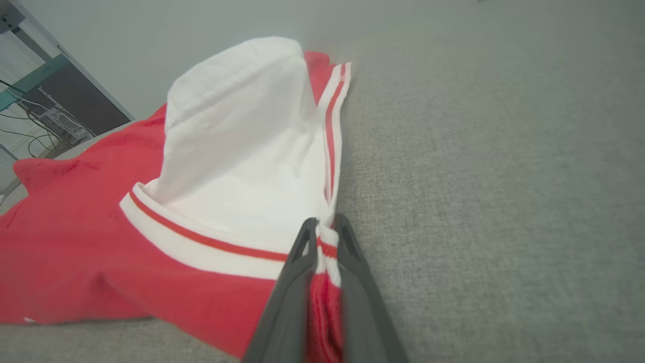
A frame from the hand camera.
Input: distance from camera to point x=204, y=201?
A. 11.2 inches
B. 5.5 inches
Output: B
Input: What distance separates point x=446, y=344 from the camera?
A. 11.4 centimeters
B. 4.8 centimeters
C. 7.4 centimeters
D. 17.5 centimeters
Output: C
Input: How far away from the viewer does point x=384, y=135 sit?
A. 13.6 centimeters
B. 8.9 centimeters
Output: A
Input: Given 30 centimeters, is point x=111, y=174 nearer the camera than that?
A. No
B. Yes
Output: B
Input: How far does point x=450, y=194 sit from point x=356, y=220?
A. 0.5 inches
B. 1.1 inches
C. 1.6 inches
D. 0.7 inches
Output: C
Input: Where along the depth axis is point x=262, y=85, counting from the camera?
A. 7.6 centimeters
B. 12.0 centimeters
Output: B
